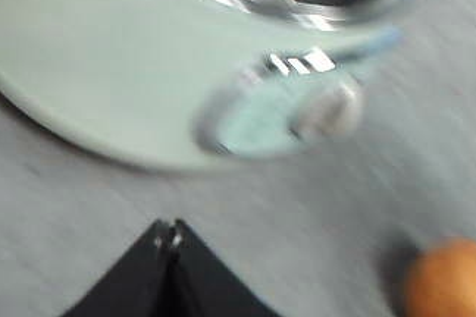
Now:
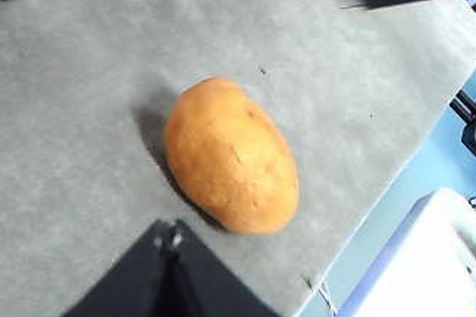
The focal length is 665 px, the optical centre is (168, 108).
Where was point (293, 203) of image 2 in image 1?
out of view
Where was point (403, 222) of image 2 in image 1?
out of view
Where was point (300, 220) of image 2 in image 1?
out of view
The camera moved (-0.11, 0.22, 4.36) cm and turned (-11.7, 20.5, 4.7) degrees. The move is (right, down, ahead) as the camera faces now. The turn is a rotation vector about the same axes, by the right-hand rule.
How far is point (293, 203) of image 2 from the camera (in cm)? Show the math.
Same point in image 1: out of view, so can't triangulate
Depth ≈ 36.8 cm
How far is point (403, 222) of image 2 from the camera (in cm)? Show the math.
Same point in image 1: out of view, so can't triangulate
Depth ≈ 51.7 cm
